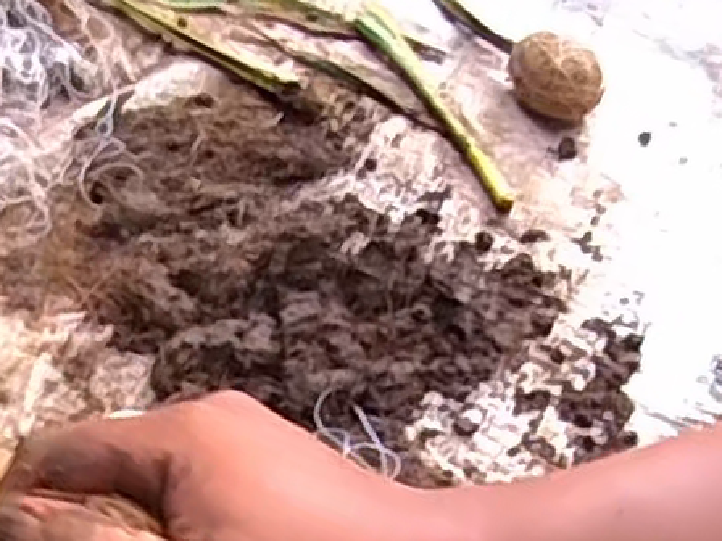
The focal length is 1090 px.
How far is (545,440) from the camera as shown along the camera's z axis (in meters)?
0.68

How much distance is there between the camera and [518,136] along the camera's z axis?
2.719ft

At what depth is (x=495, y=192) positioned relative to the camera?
2.628 feet

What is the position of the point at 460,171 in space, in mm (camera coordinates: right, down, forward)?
(74, -74, 813)

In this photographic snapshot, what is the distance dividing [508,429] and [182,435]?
0.39m

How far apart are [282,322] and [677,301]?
0.27 meters

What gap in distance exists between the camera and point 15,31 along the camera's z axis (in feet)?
2.72

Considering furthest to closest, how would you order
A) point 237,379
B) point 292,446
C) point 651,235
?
1. point 651,235
2. point 237,379
3. point 292,446

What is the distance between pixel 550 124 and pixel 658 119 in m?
0.09

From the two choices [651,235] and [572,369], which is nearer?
[572,369]

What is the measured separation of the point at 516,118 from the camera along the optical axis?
83.6cm

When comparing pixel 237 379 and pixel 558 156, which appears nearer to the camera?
pixel 237 379

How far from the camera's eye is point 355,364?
67.2cm

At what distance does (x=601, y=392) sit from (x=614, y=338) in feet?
0.14

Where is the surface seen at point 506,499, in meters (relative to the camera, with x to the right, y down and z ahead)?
(0.046, 0.073, 0.354)

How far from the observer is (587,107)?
82.4 centimetres

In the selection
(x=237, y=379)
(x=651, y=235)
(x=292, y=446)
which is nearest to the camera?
(x=292, y=446)

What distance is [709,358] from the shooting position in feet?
2.35

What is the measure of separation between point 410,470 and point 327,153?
0.26 metres

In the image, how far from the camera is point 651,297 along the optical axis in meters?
0.75

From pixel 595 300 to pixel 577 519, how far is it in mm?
421

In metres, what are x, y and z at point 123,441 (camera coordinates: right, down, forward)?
(-0.071, 0.051, 0.327)
